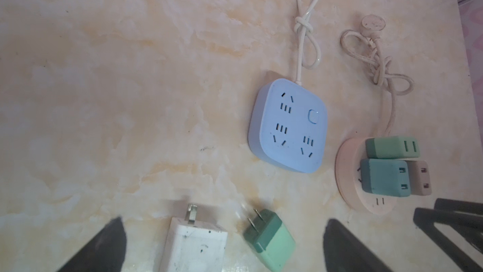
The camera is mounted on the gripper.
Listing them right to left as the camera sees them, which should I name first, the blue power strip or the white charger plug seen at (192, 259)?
The blue power strip.
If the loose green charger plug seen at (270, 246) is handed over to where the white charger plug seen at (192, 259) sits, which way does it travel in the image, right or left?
Left.
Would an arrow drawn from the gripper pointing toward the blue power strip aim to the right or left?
Right.
